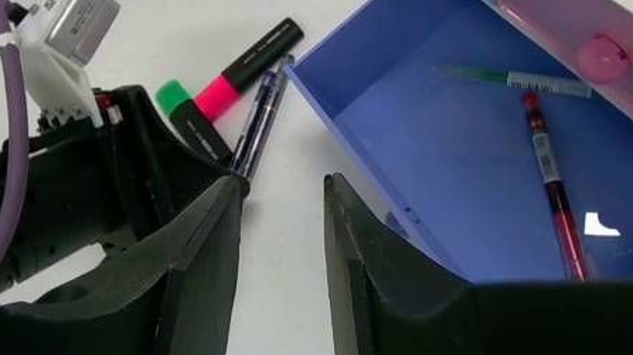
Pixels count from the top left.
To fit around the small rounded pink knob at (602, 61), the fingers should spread 18 millimeters.
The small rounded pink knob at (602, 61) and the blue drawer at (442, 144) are 153 millimeters apart.
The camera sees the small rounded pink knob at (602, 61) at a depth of 211 millimeters.
